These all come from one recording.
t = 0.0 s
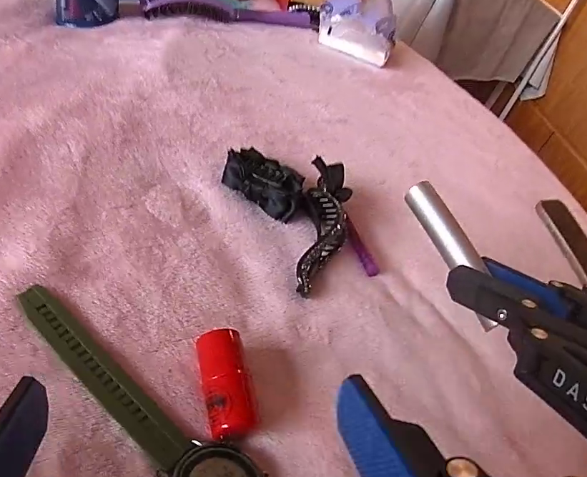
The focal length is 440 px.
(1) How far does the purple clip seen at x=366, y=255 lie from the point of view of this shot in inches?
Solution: 12.7
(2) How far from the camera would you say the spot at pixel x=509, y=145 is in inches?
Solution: 22.2
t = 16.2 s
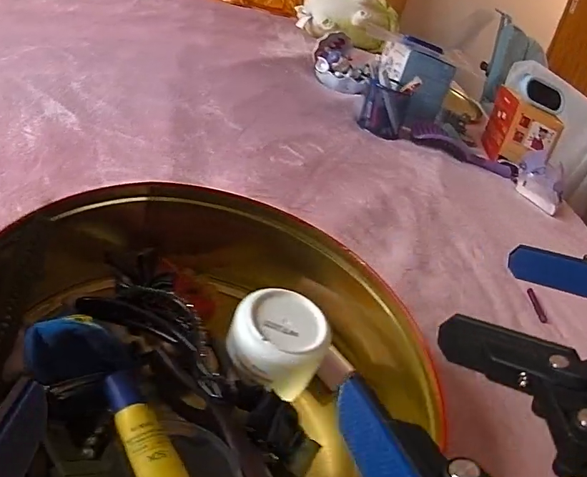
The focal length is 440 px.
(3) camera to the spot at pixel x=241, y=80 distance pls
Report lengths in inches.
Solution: 27.9
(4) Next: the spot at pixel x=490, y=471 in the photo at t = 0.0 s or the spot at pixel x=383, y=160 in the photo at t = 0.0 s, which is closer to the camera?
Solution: spot at pixel x=490, y=471 in the photo at t = 0.0 s
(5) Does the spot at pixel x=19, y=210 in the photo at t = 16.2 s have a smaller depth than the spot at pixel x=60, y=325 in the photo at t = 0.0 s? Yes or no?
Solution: No
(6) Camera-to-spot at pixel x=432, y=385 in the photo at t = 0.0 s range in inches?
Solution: 10.5
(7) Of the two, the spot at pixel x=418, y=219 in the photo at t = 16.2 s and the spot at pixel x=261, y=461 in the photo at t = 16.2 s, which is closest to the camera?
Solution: spot at pixel x=261, y=461 in the photo at t = 16.2 s
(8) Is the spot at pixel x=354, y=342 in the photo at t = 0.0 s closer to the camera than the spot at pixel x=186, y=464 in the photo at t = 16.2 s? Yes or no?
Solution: No
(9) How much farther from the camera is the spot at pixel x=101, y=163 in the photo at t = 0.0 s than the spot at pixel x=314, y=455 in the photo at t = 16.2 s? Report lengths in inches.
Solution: 1.8
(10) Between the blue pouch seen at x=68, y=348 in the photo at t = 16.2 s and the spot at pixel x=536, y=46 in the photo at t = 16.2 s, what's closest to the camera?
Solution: blue pouch seen at x=68, y=348 in the photo at t = 16.2 s
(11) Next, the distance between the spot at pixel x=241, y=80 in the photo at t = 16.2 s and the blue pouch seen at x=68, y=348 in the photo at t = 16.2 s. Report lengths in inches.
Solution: 24.1
